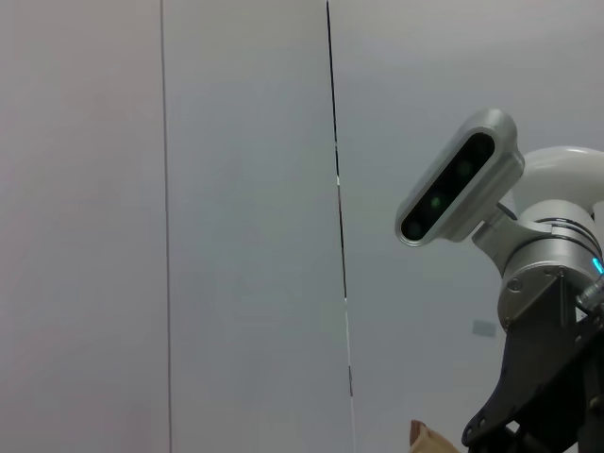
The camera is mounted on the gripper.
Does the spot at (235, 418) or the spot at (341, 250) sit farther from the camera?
the spot at (341, 250)

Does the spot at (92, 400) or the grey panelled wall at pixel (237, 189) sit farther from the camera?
the grey panelled wall at pixel (237, 189)

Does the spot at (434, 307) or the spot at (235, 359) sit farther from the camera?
the spot at (434, 307)

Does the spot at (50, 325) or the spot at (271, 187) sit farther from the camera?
the spot at (271, 187)

